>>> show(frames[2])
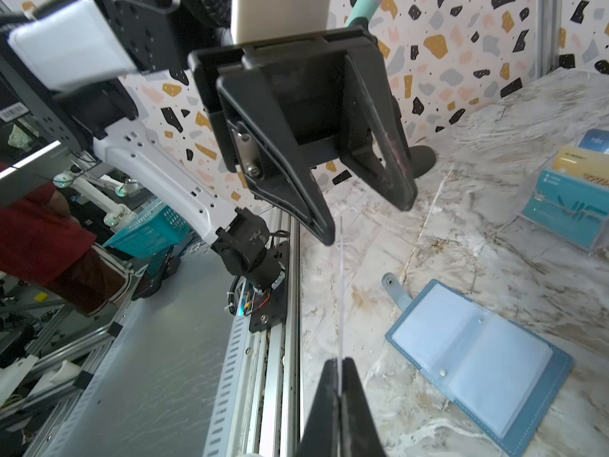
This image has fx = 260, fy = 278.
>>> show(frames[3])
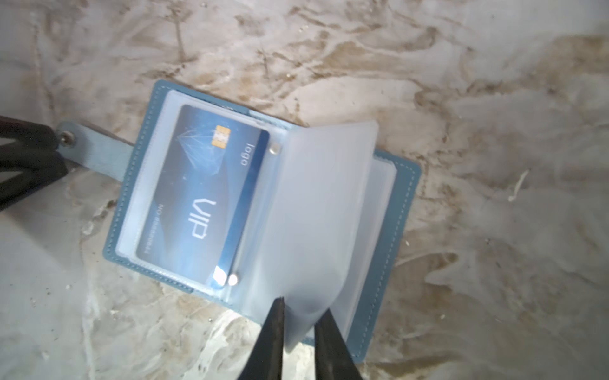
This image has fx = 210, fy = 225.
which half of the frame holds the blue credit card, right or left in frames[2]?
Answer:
right
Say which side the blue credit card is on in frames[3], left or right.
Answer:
left
